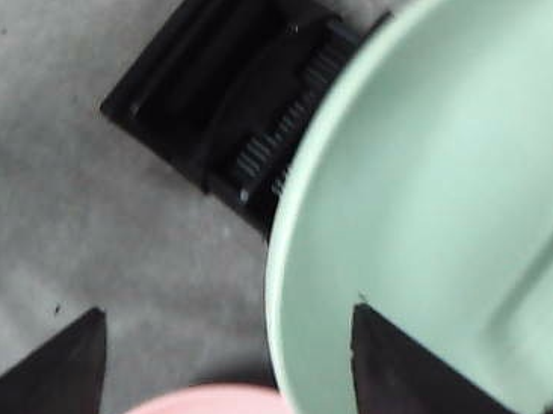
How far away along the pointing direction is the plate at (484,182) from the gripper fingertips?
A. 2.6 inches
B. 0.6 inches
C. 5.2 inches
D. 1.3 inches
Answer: C
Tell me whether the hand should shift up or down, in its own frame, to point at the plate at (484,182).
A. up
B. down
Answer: B
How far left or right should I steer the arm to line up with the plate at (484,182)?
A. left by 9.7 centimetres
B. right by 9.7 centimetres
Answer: B
